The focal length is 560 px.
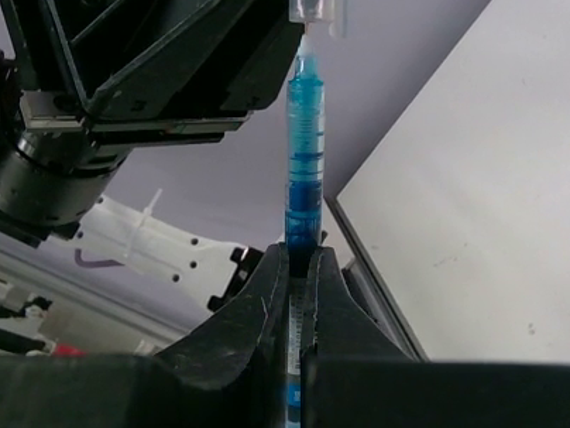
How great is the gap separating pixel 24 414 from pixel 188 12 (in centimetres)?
13.3

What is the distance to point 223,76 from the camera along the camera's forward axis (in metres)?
0.172

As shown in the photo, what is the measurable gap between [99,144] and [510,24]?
572 millimetres

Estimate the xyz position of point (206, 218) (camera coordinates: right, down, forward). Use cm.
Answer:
(-11.1, 0.5, 80.3)

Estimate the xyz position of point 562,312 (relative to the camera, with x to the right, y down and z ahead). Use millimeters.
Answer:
(195, 70, 379)

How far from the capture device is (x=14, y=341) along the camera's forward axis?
1.422 meters

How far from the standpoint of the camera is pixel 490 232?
0.478 meters

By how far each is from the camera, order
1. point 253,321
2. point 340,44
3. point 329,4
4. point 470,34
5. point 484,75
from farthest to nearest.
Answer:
point 340,44 > point 470,34 > point 484,75 > point 329,4 > point 253,321

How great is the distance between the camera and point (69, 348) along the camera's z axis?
116.6 centimetres

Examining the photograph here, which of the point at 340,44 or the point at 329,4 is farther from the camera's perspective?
the point at 340,44

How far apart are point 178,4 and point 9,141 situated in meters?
0.122

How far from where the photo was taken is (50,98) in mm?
166

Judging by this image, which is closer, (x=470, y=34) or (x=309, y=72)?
(x=309, y=72)

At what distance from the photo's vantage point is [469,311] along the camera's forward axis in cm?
45.5

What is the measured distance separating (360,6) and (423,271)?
0.371m

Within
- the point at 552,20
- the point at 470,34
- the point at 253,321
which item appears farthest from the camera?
the point at 470,34

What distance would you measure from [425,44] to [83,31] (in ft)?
2.134

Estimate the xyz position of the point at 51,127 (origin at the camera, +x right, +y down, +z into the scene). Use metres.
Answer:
(-0.069, -0.026, 0.168)

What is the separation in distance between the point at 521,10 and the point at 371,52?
0.199 meters

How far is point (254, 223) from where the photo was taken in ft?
2.678

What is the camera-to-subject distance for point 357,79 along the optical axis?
0.743 m

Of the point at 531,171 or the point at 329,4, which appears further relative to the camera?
the point at 531,171

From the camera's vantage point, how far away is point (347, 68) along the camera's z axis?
0.735 meters
